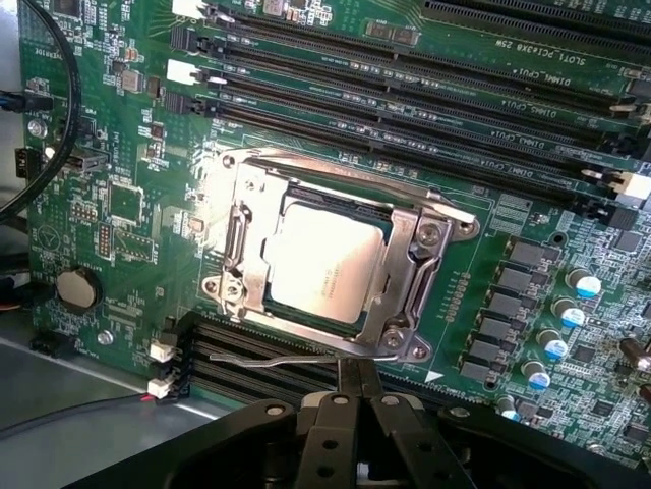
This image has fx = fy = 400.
[request] depth of the surface at <241, 41>
Report lengths in centimeters. Tell me briefly.
[reply] 13.9 centimeters, roughly.
[request] What's the distance to the surface at <348, 389> from the camera position, in centimeters? Tell me briefly.
[reply] It's about 11.9 centimeters away.
[request] In this image, which is closer: the surface at <293, 227> or the surface at <90, 340>? Tell me briefly.
[reply] The surface at <293, 227>, I think.
[request] Is the surface at <436, 388> nearer to the camera than the surface at <567, 241>, or the other way round? Tell me briefly.
[reply] the surface at <567, 241>
[request] Could you estimate how far the surface at <497, 315> is from the camera, in centimeters? Tell me briefly.
[reply] Estimated at 15.1 centimeters.
[request] how far apart the surface at <436, 388> and the surface at <497, 315>
Report lengths in centimeters. Tell me briefly.
[reply] approx 4.4 centimeters
